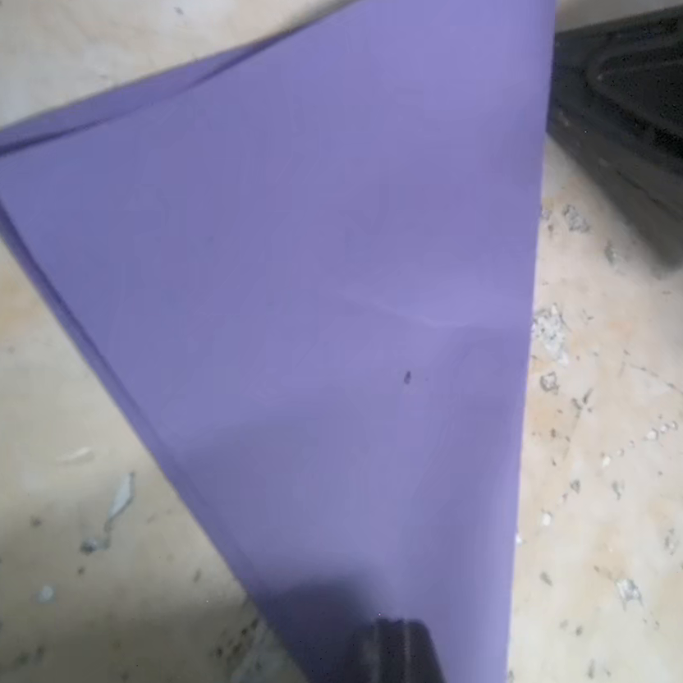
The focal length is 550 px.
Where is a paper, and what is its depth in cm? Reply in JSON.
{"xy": [268, 223], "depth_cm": 9.5}
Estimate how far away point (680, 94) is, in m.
0.121
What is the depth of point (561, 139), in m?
0.140
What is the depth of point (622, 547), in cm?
13.4
